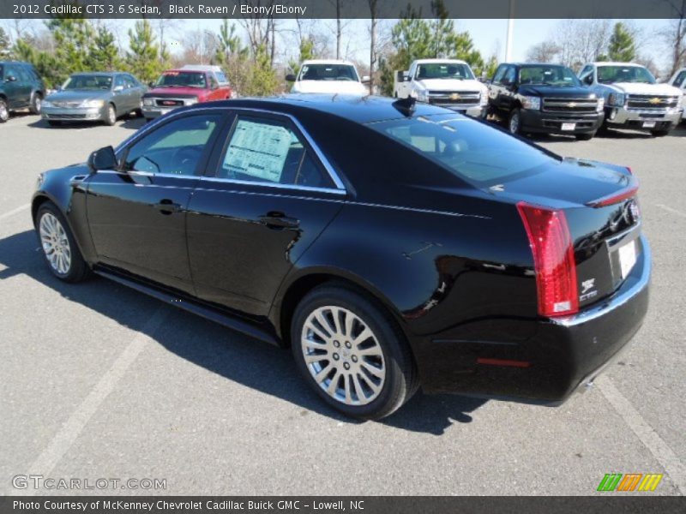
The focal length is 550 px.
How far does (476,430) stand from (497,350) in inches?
26.5

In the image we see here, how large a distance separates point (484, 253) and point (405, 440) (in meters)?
1.10

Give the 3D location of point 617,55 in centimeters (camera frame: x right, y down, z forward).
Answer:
(1716, -1261, 3453)

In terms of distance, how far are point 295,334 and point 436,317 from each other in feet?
3.10

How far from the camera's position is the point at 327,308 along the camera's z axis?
2951mm

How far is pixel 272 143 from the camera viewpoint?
3.33m

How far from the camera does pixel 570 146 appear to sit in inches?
551

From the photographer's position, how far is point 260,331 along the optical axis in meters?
3.36

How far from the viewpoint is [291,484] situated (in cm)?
256

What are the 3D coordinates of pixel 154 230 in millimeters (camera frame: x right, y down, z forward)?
(-1307, -188, 3840)

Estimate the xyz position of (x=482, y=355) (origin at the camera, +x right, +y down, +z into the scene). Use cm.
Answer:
(63, 45, 252)

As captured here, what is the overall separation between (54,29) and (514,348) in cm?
3360

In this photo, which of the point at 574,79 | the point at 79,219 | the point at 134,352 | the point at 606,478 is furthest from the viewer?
the point at 574,79

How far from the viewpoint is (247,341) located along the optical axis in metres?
3.93

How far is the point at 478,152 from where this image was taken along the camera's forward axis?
3219mm

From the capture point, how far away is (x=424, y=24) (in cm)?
2855

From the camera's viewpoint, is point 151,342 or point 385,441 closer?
point 385,441

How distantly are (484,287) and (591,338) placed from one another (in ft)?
1.72

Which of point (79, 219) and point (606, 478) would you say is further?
point (79, 219)

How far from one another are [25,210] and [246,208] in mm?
5633

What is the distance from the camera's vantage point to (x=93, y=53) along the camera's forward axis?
2897 cm

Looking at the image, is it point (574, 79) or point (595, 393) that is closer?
point (595, 393)

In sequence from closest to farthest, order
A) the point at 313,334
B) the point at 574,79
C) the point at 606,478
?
the point at 606,478 → the point at 313,334 → the point at 574,79
